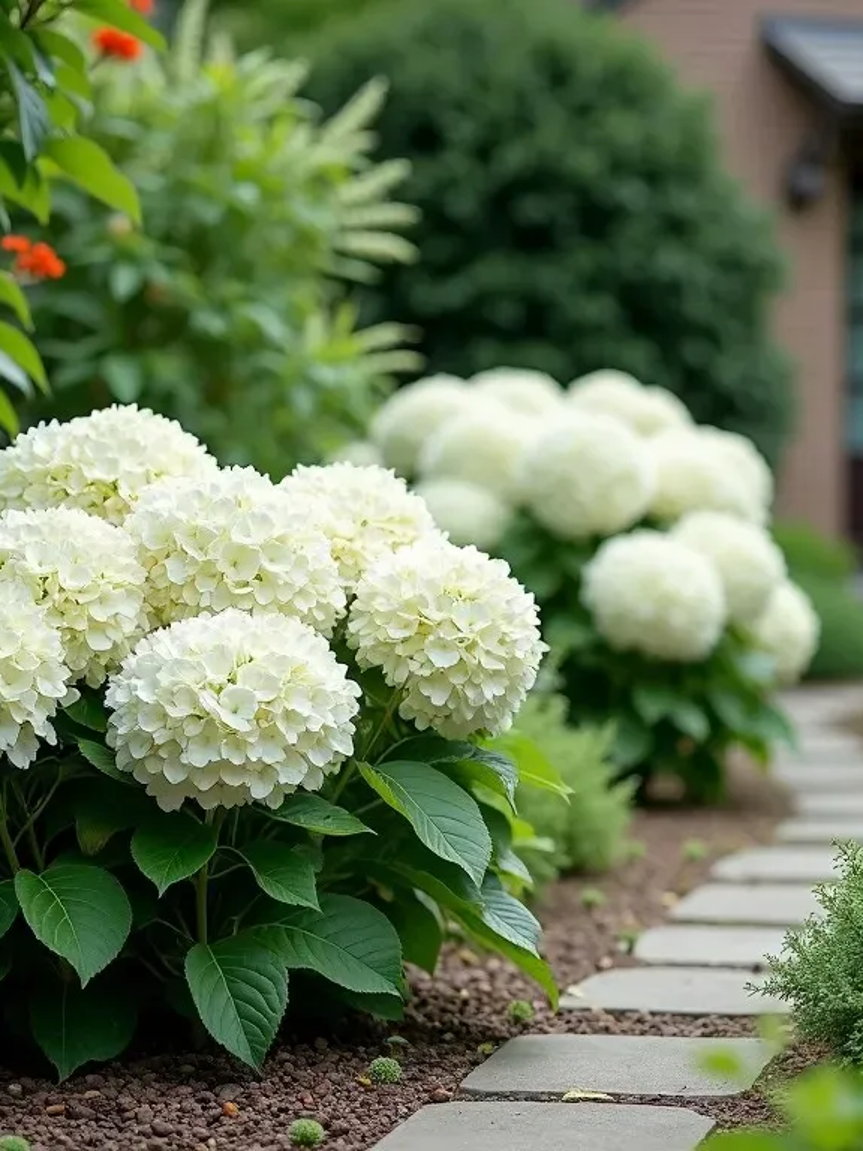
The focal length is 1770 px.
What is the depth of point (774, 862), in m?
4.434
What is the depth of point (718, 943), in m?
3.596
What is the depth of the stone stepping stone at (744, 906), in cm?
398.6
